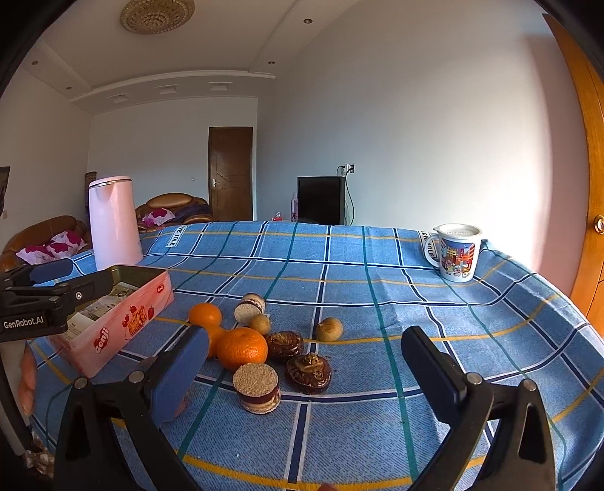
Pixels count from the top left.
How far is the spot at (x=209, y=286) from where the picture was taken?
About 0.36 m.
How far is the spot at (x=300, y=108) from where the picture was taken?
About 2.36 m.
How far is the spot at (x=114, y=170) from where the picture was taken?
About 2.95 m.
